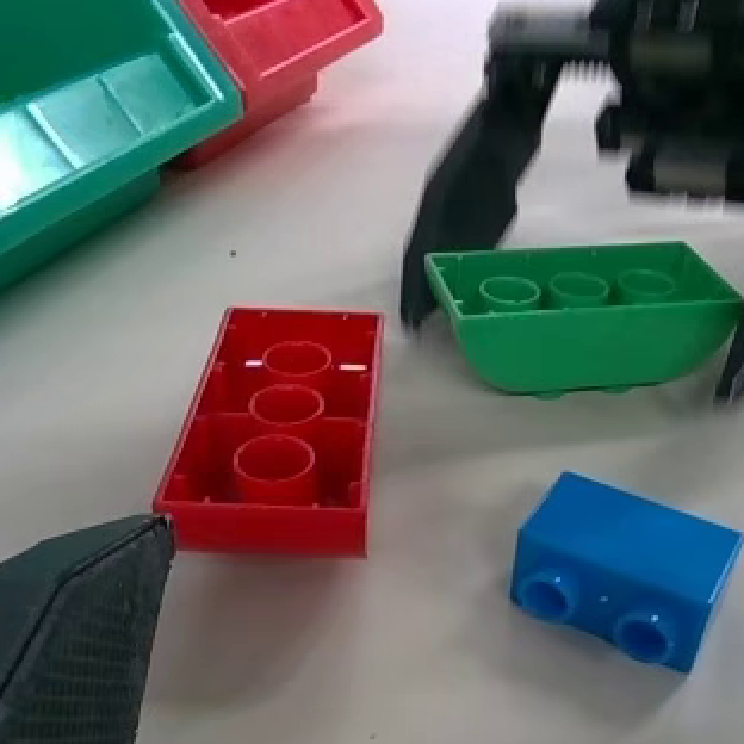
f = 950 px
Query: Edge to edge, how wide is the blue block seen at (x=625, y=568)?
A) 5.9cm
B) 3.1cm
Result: B)
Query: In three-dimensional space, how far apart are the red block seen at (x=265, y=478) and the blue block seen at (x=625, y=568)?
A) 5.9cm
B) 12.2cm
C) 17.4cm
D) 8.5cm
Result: A)
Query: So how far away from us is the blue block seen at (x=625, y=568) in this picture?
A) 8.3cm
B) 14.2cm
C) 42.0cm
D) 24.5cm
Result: B)
